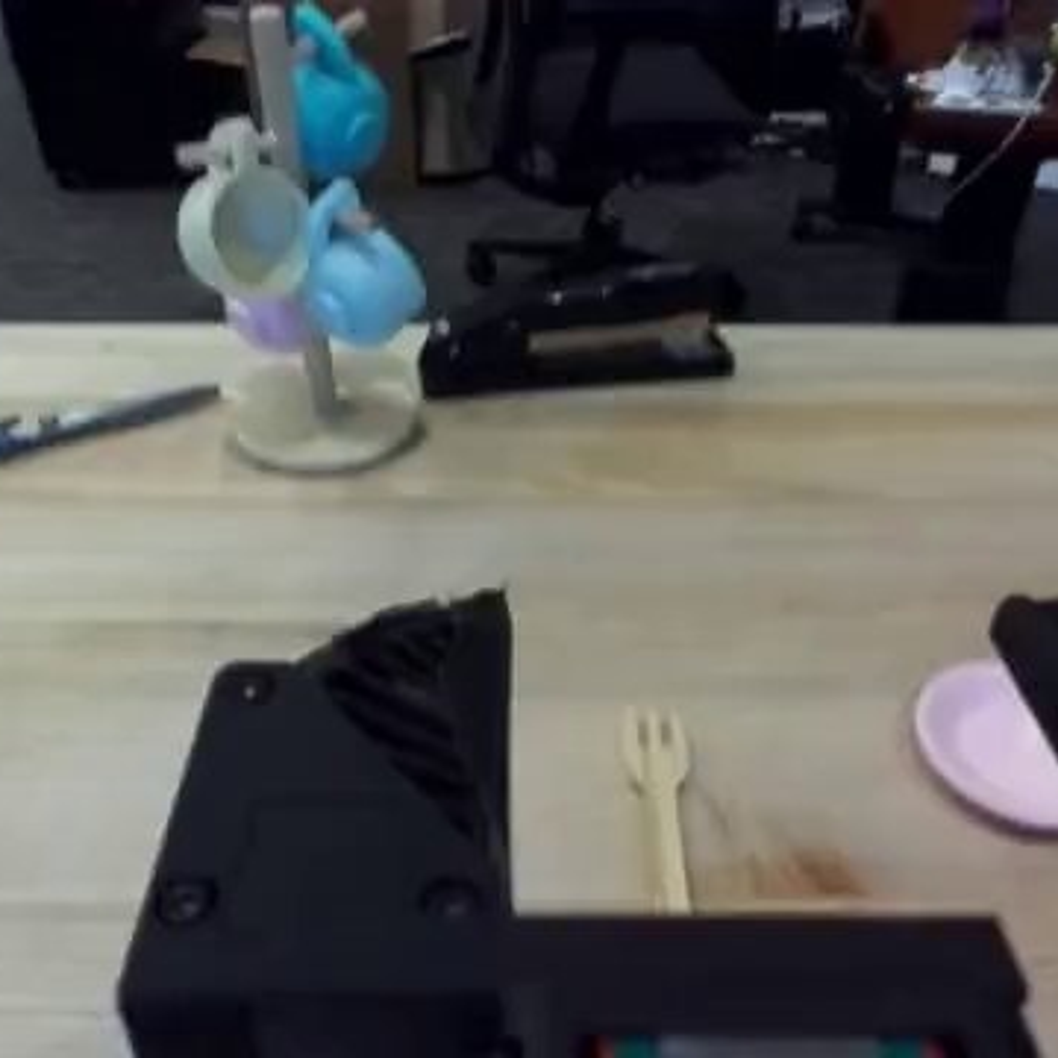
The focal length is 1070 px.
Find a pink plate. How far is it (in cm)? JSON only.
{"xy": [991, 747], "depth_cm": 41.5}
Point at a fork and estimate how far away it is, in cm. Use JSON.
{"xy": [659, 794], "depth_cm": 40.1}
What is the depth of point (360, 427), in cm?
57.4
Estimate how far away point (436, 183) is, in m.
3.14
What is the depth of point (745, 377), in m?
0.63
